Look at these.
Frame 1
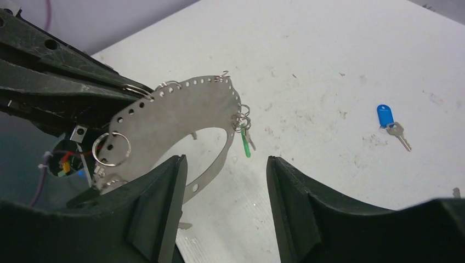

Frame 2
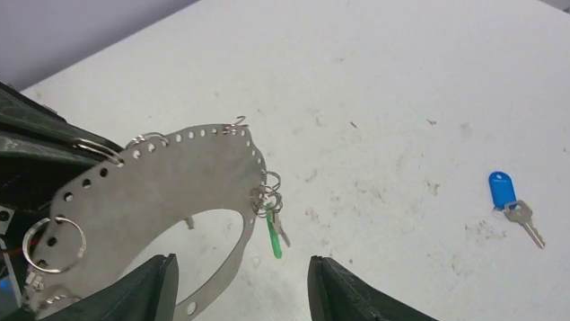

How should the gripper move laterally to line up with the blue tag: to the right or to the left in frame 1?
right
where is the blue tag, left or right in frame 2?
right
